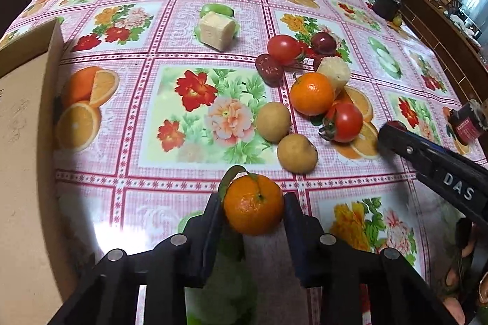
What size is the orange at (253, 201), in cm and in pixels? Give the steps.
Actual size ≈ 3.3 cm
Opposite edges: (253, 173), (253, 235)
Size in the image = 235 − 173 = 62 px
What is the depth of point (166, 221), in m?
0.119
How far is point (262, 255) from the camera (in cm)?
12.0
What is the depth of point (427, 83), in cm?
26.6
